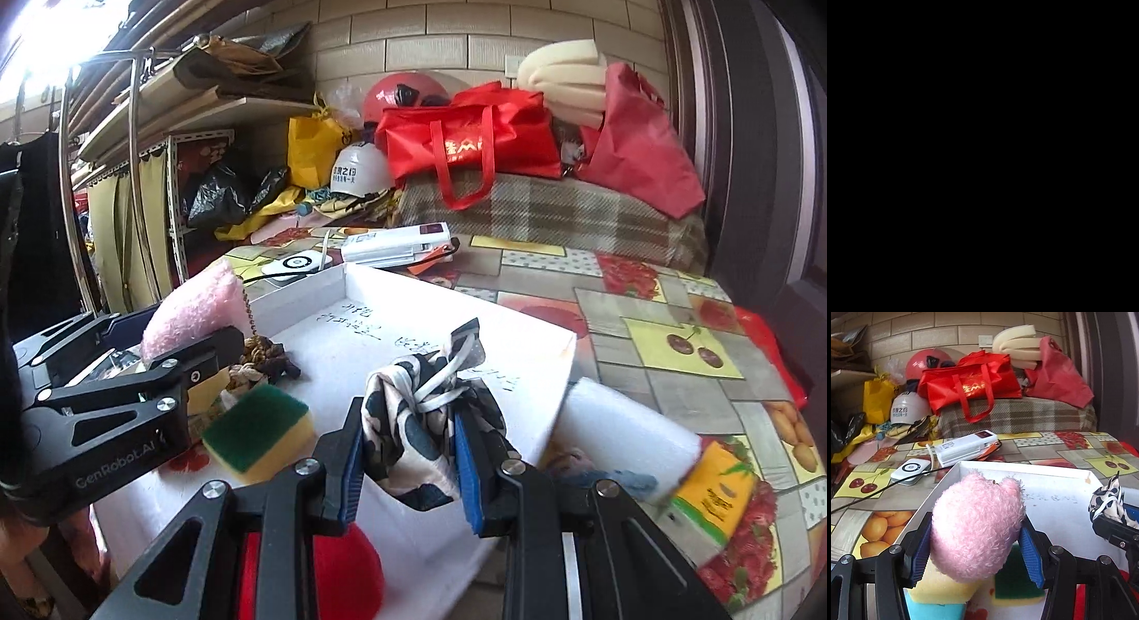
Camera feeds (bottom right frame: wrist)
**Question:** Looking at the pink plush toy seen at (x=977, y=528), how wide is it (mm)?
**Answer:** About 53 millimeters across.

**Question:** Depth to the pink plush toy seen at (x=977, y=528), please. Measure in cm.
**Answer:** I'd say 9.1 centimeters.

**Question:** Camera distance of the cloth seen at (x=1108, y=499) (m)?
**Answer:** Close to 0.121 meters.

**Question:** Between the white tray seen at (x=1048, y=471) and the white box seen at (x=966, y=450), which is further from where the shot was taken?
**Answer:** Looks like the white box.

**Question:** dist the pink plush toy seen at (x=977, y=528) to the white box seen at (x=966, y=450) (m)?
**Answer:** Close to 0.306 meters.

